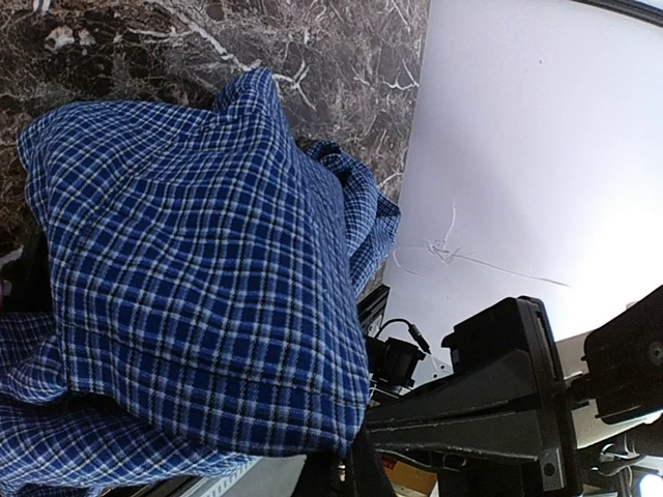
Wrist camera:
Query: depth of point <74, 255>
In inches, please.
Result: 3.2 in
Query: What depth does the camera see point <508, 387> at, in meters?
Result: 0.114 m
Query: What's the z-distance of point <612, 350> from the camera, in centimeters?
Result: 8.9 cm
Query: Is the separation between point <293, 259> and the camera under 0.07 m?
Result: no
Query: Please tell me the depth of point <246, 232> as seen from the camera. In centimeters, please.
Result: 9.7 cm
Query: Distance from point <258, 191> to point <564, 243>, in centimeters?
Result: 70.3 cm
